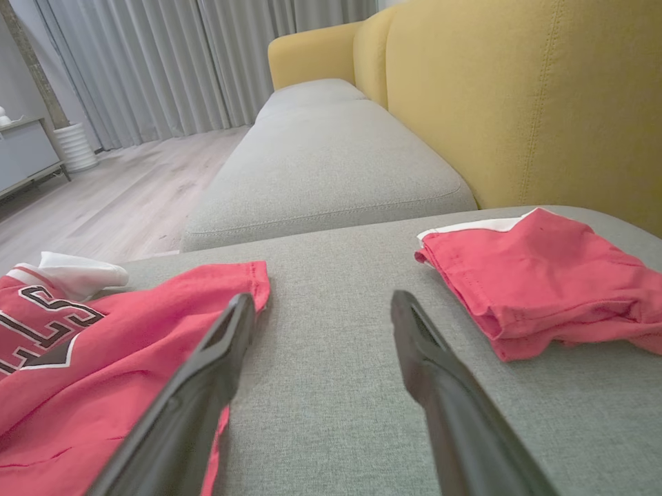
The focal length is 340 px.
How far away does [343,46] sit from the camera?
2.465 meters

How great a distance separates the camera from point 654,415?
18.5cm

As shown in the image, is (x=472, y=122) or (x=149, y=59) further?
(x=149, y=59)

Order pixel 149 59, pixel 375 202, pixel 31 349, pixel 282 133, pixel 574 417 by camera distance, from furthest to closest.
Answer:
pixel 149 59, pixel 282 133, pixel 375 202, pixel 31 349, pixel 574 417

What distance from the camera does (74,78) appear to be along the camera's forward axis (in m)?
3.254

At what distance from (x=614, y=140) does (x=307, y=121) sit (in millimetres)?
837

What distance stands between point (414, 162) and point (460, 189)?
0.383 feet

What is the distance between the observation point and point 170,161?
2626mm

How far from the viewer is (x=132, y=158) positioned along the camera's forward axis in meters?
3.003

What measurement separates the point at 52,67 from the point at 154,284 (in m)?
3.919

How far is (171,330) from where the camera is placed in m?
0.249

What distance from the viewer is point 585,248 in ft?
0.958

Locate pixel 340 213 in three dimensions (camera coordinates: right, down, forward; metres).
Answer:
(0.017, -0.057, 0.586)

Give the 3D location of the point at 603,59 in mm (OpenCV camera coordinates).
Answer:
(340, -235, 438)

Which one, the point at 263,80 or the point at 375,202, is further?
the point at 263,80

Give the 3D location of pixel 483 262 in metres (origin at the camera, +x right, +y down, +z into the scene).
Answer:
(0.115, 0.011, 0.260)

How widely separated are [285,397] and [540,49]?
0.529 metres

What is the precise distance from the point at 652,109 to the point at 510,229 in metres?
0.372

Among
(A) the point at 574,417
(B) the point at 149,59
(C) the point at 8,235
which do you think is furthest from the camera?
(B) the point at 149,59

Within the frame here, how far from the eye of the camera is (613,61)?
1.436 feet

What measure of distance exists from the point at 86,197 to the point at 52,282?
2328mm

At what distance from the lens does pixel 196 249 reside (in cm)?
59.9
